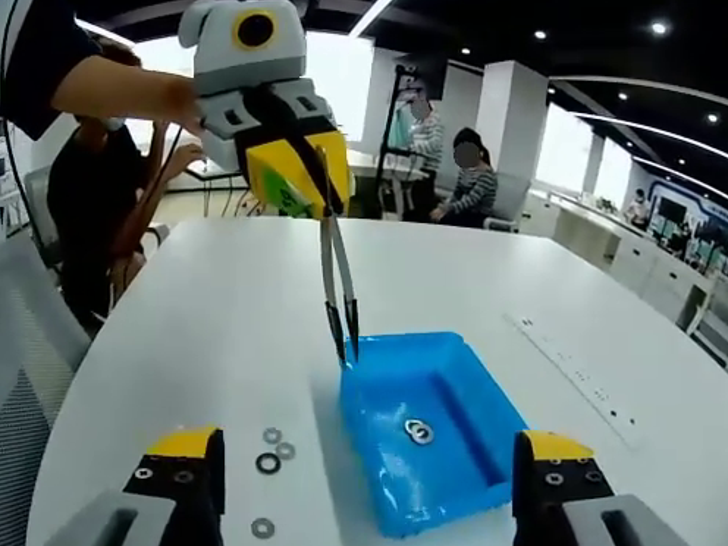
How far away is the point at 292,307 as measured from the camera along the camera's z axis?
0.393m

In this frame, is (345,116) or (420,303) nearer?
(420,303)

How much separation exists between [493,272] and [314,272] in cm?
36.4

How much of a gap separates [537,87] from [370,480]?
479.1 centimetres

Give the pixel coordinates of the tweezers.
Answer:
(345,272)

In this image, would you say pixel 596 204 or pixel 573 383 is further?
pixel 596 204

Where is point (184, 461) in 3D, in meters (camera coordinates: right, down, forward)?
(-0.078, 0.079, 0.098)

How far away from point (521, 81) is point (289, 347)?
450.2 centimetres

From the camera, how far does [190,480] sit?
87 mm

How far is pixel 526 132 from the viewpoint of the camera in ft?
11.634

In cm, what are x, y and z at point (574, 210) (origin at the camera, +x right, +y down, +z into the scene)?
(204.6, -65.0, 248.5)

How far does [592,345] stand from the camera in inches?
15.29

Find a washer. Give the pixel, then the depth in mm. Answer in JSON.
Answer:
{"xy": [417, 430], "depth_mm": 235}

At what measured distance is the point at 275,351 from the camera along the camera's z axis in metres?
0.310

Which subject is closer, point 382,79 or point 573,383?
point 573,383

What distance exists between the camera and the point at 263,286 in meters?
0.429

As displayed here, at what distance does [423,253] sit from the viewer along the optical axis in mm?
633

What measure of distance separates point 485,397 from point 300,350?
0.192 metres

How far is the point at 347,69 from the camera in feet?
12.054
